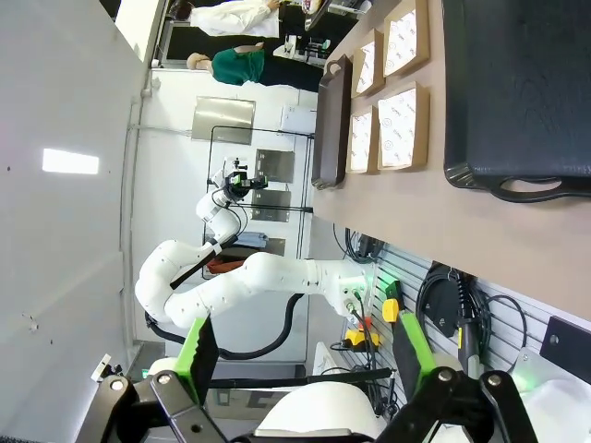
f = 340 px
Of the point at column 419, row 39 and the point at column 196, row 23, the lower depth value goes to the point at column 419, row 39.
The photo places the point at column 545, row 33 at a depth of 0.8 feet.
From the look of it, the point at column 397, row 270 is 2.8 feet from the camera.
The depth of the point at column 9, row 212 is 4.9 feet.
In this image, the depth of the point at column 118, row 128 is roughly 10.8 feet.
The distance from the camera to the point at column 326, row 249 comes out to 12.2 feet.
